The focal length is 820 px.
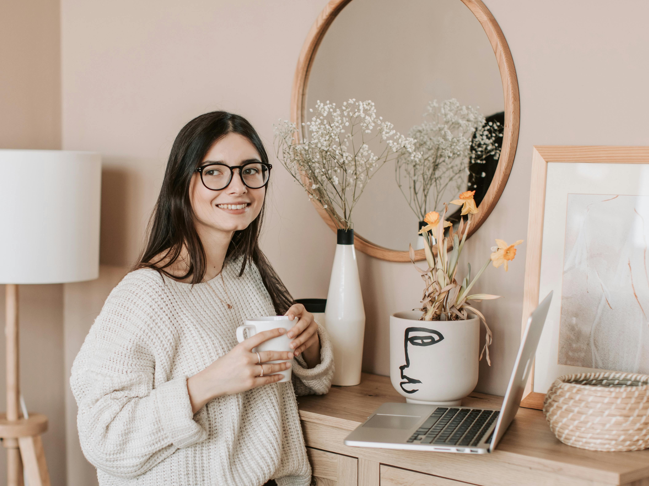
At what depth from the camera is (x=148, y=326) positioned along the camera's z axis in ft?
4.79

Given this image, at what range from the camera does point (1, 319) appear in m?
2.38

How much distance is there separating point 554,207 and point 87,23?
5.13 ft

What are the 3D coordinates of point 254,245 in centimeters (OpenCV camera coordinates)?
(-15, 1, 176)

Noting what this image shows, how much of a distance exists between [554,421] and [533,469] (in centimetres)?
11

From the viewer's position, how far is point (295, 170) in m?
2.06

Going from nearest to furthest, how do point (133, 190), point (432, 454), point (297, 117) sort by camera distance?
1. point (432, 454)
2. point (297, 117)
3. point (133, 190)

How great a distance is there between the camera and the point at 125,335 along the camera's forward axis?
4.73ft

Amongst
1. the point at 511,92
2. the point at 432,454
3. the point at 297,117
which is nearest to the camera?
the point at 432,454

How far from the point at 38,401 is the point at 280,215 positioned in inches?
40.3

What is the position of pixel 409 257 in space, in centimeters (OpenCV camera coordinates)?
(19, 3, 186)

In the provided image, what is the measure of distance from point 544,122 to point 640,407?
0.62 metres

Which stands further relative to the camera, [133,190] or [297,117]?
[133,190]

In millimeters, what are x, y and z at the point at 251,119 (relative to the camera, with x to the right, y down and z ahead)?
(-192, -324, 2163)

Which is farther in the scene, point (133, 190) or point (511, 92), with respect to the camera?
point (133, 190)

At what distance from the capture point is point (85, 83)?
2506 mm

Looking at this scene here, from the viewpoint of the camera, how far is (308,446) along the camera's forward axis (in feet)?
5.29

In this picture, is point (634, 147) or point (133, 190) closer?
point (634, 147)

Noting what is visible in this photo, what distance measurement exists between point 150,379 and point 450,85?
90 cm

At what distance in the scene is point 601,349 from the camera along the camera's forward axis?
1590mm

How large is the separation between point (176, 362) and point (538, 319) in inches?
25.2

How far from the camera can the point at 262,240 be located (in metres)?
2.18

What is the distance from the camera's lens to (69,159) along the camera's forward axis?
6.78 ft
